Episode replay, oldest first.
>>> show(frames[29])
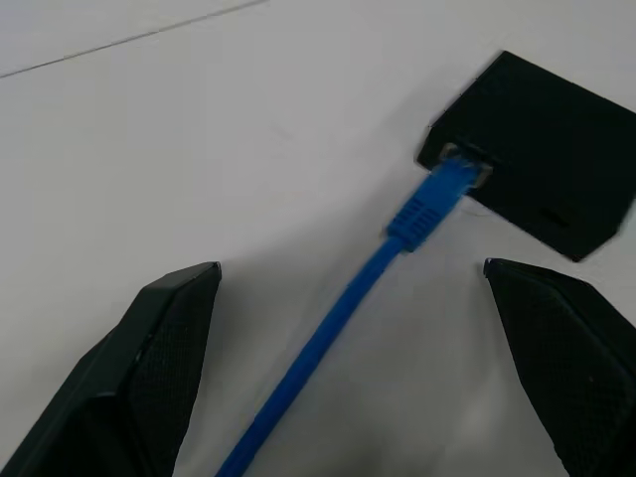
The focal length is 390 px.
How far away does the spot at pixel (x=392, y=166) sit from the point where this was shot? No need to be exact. 128 millimeters
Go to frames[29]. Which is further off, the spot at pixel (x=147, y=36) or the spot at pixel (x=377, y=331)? The spot at pixel (x=147, y=36)
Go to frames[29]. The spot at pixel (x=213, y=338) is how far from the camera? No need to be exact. 101 millimeters
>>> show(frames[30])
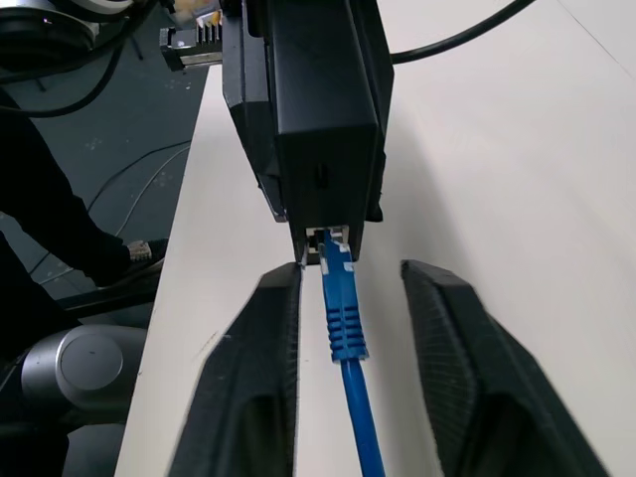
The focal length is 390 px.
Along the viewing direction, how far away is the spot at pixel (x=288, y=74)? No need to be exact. 82 millimeters
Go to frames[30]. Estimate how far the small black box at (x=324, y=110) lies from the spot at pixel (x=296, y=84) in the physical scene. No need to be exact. 9 millimeters
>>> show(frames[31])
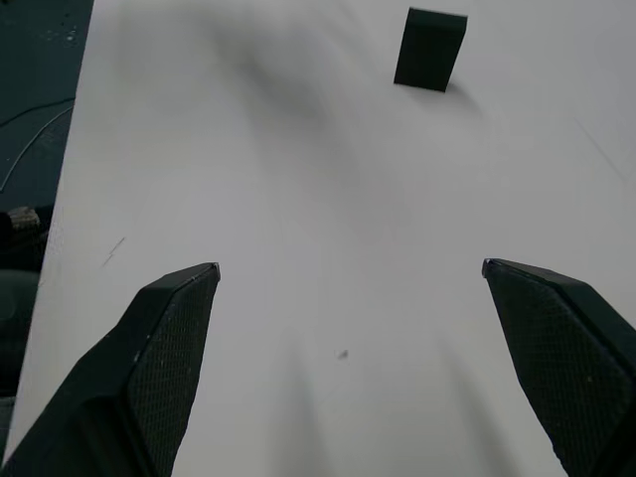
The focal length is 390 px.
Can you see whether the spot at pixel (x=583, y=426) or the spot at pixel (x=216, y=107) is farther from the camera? The spot at pixel (x=216, y=107)
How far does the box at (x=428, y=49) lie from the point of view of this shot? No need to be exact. 290 millimeters
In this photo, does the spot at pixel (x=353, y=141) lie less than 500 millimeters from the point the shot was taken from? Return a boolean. True
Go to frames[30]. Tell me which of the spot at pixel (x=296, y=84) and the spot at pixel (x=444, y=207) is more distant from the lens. The spot at pixel (x=444, y=207)
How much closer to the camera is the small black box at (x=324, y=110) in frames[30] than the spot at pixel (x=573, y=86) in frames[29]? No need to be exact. 38 millimeters
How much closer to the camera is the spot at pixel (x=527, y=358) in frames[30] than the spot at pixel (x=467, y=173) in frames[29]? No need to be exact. 44 millimeters
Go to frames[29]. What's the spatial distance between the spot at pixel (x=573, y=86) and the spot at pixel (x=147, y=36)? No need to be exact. 159 millimeters
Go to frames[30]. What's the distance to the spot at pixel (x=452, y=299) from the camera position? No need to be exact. 73 millimeters
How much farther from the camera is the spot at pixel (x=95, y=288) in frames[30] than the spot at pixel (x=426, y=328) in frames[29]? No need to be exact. 1002 millimeters
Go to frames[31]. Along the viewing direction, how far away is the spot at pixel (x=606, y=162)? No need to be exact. 279 millimeters
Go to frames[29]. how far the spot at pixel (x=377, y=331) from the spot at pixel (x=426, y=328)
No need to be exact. 13 millimeters
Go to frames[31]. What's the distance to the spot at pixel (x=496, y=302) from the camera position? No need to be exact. 100 millimeters
